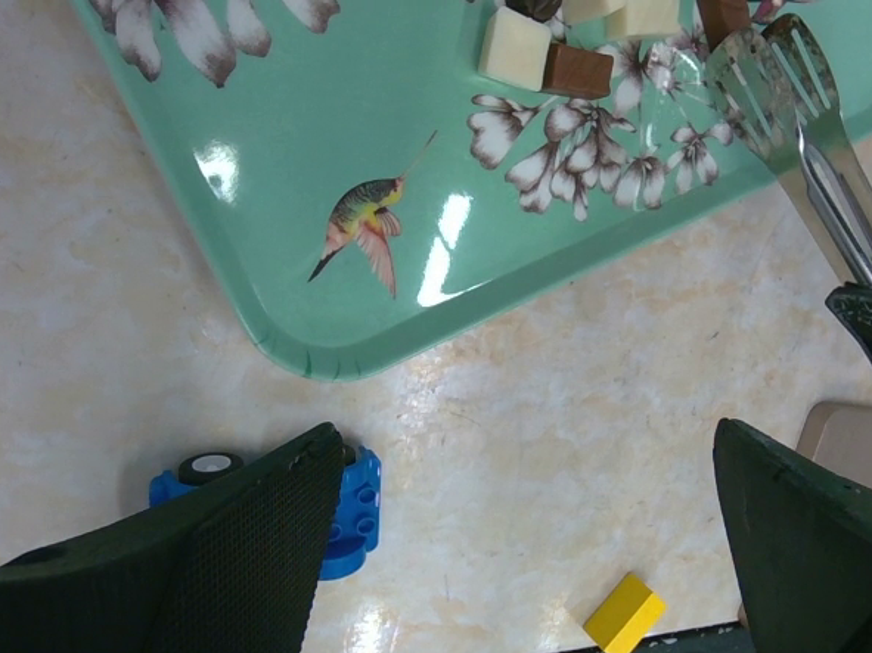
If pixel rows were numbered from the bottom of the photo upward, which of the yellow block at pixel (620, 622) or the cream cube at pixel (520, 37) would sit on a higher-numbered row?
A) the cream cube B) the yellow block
A
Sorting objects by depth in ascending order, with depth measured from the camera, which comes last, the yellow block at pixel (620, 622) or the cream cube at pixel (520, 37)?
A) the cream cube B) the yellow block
B
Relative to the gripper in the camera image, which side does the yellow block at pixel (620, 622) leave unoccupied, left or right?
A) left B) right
A
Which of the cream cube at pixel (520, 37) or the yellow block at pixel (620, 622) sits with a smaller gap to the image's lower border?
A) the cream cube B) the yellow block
B
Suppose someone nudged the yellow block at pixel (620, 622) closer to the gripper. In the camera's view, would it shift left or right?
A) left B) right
A
